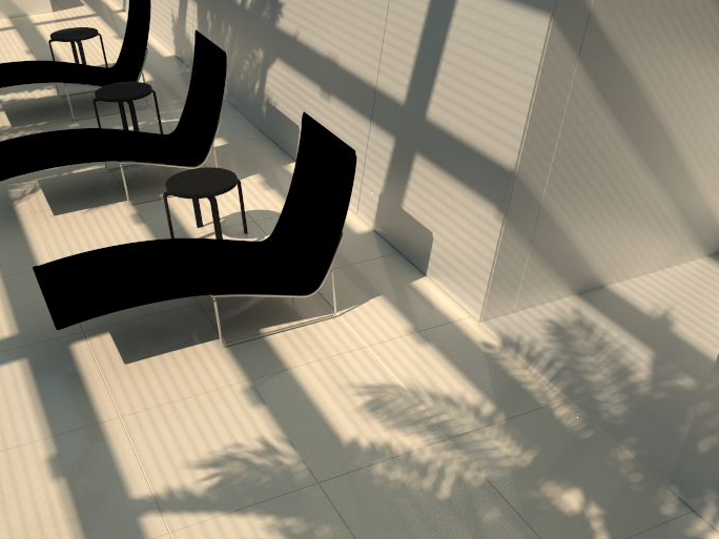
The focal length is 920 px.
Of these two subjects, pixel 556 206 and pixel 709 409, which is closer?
pixel 709 409

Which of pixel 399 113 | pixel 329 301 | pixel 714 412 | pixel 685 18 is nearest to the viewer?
pixel 714 412

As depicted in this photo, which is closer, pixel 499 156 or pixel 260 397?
pixel 260 397

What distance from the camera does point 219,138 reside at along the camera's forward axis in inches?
386

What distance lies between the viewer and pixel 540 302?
6448 millimetres

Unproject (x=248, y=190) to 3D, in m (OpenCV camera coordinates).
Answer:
(-0.99, -0.69, 8.54)

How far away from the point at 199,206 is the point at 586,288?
3254mm

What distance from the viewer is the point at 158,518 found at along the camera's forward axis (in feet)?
15.4

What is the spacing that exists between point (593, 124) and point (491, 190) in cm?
76

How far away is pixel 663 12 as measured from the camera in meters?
5.88

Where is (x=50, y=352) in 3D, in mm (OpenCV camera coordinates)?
(-2060, 564, 6230)

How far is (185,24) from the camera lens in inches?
479

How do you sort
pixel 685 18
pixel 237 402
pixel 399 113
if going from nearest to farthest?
pixel 237 402, pixel 685 18, pixel 399 113

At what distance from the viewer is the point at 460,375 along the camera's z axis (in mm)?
5727

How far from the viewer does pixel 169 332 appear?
6381 mm

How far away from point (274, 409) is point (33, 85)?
7.68m

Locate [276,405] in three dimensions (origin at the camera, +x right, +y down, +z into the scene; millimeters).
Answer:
(-502, 824, 5550)

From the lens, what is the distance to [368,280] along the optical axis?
6.92m

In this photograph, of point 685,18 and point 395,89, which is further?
point 395,89

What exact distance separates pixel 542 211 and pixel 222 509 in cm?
289

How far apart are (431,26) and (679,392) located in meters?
3.11

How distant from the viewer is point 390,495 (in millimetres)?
4755

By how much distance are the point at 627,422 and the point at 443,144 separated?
2.48 meters
